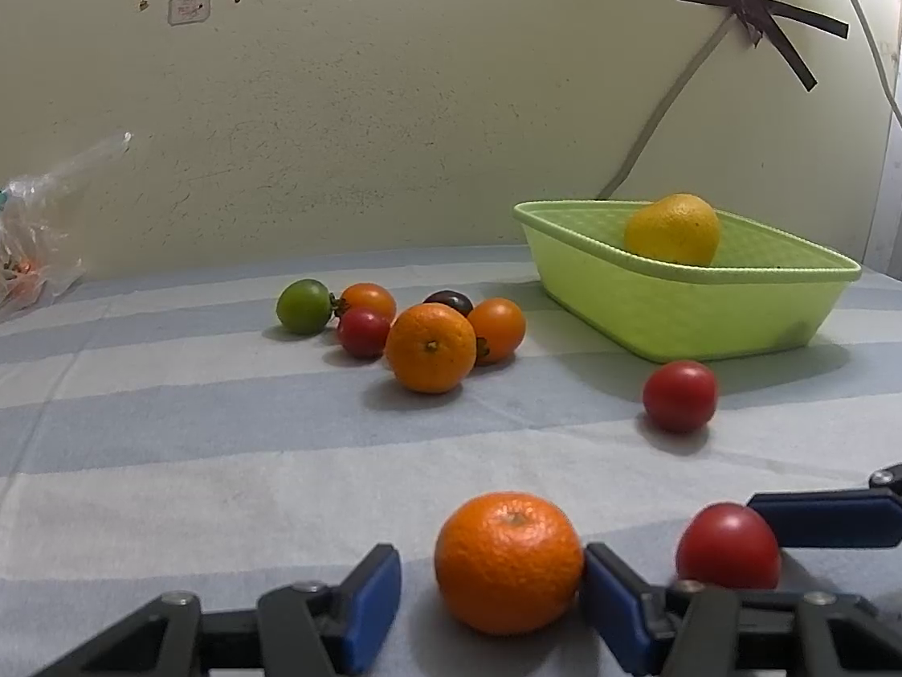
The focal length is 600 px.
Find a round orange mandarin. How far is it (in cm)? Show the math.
Position in the image: (509, 562)
Endpoints: (434, 564), (583, 564)
Size in pixels = 583 - 434 = 149 px
Physical size: about 3.7 cm
Depth = focal length * physical size / size in pixels = 600 * 3.7 / 149 = 14.9 cm
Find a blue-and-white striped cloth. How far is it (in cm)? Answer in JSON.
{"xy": [162, 480], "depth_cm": 19.4}
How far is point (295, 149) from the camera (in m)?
0.422
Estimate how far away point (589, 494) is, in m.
0.202
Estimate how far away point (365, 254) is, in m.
0.472
